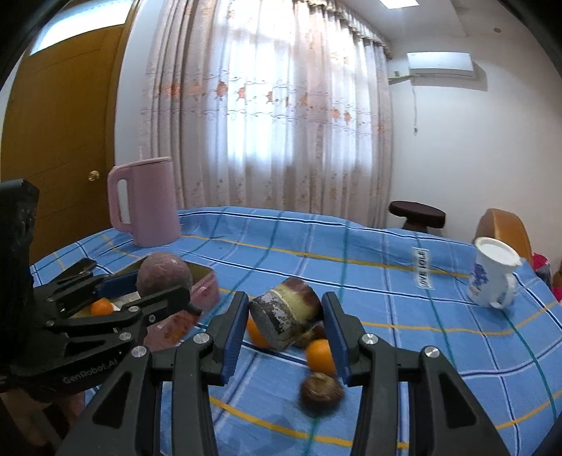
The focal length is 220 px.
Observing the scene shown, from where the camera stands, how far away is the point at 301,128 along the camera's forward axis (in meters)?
1.340

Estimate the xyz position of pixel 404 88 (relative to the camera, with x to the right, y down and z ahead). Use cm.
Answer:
(142.3, -180.8, 175.8)

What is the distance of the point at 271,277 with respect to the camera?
0.351 metres

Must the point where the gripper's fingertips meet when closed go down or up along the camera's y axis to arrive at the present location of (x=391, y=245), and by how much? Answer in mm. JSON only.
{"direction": "up", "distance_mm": 30}

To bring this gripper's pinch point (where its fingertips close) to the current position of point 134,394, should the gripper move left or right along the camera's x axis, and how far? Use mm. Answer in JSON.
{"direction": "left", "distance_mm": 47}

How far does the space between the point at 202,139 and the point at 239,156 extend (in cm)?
25.8

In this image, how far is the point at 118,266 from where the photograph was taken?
353 millimetres

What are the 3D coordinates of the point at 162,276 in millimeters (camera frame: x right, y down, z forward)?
(-86, 25, 136)

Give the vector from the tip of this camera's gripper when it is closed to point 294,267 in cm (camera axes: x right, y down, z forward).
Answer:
(1.8, 0.9, 25.5)

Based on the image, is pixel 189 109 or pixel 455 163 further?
pixel 455 163

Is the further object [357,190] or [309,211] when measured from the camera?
[357,190]

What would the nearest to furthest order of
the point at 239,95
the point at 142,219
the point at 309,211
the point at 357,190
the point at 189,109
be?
the point at 142,219
the point at 189,109
the point at 239,95
the point at 309,211
the point at 357,190

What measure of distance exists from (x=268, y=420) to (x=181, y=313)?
0.491 ft

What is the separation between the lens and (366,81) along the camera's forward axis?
5.217 ft

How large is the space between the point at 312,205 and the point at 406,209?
918mm

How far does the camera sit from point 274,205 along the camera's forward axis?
1.459 m

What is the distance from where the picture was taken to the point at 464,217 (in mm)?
1698

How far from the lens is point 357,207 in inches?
80.30

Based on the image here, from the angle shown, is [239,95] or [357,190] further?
[357,190]

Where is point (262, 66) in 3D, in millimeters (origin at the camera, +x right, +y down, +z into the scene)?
(-134, -1159, 1075)

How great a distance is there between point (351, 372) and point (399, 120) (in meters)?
2.742

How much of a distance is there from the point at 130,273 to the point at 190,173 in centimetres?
103.5

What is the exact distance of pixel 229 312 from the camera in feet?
0.321

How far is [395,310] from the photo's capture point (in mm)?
265

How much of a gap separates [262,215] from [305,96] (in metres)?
1.202

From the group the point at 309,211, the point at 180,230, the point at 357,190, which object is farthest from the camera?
the point at 357,190

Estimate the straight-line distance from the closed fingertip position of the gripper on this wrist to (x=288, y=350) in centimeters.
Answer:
11.6
